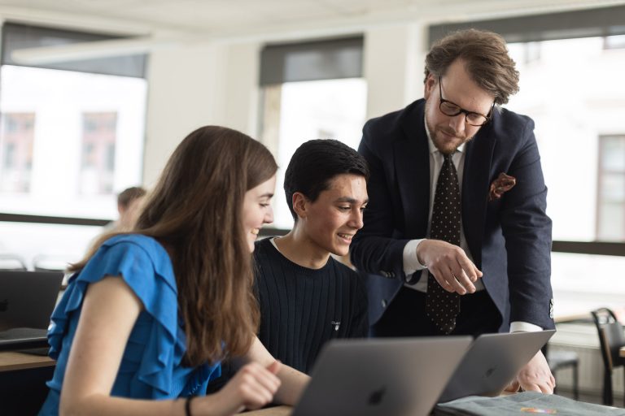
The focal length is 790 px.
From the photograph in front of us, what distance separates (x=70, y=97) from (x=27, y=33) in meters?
0.65

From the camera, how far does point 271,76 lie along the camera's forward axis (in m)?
6.53

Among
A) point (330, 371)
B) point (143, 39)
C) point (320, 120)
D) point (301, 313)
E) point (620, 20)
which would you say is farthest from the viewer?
point (320, 120)

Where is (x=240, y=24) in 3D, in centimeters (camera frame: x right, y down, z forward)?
(-58, -148, 638)

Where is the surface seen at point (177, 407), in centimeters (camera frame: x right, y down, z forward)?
(-20, 30, 117)

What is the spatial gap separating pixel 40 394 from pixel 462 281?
1082 millimetres

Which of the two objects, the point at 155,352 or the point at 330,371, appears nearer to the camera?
the point at 330,371

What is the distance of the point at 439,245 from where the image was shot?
66.9 inches

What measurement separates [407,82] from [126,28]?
240 cm

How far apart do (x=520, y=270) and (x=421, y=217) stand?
282mm

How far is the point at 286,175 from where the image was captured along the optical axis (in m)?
2.17

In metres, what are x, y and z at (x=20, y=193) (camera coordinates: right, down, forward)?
(-2.36, -0.12, 6.38)

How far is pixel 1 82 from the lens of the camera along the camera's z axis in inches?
246

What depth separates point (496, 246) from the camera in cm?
203

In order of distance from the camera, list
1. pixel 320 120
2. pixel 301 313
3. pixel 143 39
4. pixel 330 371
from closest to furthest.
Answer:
pixel 330 371 → pixel 301 313 → pixel 143 39 → pixel 320 120

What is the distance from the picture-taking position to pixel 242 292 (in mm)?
1479

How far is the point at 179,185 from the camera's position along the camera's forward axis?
145 centimetres

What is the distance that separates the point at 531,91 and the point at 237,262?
5.37 m

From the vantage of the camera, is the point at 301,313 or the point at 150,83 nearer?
the point at 301,313

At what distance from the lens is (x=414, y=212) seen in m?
2.01

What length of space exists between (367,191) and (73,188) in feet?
16.9

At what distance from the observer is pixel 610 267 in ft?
20.1

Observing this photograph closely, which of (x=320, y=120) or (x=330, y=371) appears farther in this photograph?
(x=320, y=120)
